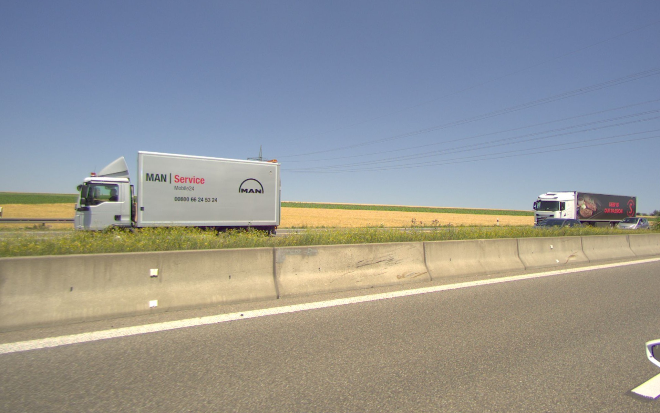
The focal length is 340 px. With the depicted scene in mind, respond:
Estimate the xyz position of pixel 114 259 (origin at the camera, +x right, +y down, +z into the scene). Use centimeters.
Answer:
(-293, 70, 464)

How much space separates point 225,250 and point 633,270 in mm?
10246

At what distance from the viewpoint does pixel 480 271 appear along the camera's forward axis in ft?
26.5

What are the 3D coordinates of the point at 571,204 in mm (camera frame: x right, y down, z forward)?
(24814, -134, 34584)

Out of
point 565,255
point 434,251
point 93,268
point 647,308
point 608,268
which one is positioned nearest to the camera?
point 93,268

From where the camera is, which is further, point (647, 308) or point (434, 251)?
point (434, 251)

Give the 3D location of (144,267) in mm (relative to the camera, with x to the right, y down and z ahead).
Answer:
(-2607, 827, 4793)

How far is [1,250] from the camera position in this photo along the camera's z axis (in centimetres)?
452

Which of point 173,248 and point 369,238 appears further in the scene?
point 369,238

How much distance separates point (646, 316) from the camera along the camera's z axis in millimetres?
4912

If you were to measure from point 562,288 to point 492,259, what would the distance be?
2.10 meters

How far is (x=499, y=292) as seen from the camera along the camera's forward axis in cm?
615

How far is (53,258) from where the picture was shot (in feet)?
14.1

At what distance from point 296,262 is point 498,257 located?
5739 mm

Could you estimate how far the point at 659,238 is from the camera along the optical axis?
47.7ft

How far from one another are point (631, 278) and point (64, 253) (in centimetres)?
1106

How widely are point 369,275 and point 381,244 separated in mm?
708

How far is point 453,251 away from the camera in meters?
8.01

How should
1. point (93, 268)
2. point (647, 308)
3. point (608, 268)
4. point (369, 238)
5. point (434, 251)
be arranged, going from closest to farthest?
point (93, 268), point (647, 308), point (434, 251), point (369, 238), point (608, 268)

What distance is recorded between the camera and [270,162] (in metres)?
14.3

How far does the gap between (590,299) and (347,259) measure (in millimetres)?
4257

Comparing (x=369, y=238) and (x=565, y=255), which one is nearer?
(x=369, y=238)

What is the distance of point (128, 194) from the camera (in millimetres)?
11880
